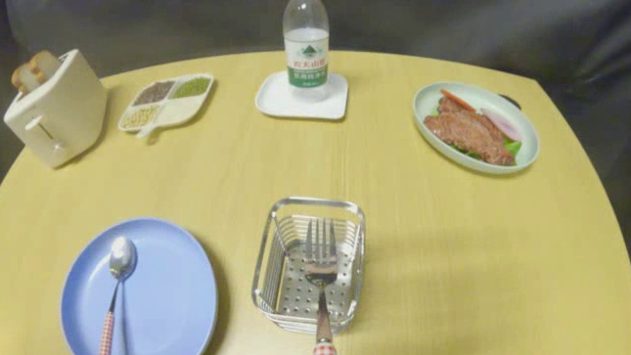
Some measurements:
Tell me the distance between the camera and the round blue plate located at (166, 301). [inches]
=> It's 11.4 inches away.
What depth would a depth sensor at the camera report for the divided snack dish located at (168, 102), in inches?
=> Roughly 20.1 inches.
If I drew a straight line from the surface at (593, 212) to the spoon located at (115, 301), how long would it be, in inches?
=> That's roughly 26.0 inches.
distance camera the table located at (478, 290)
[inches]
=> Its depth is about 11.3 inches.
